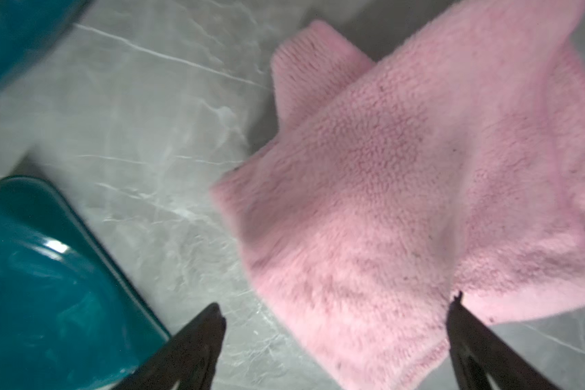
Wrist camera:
Could you tell me how far to the left or right the pink fuzzy cloth at (482, 183) is from the fingers? Answer: right: 3.0 inches
Report the pink fuzzy cloth at (482, 183)'s offset above or below the gripper's aim line in the gripper frame. Answer: up: 1.5 inches
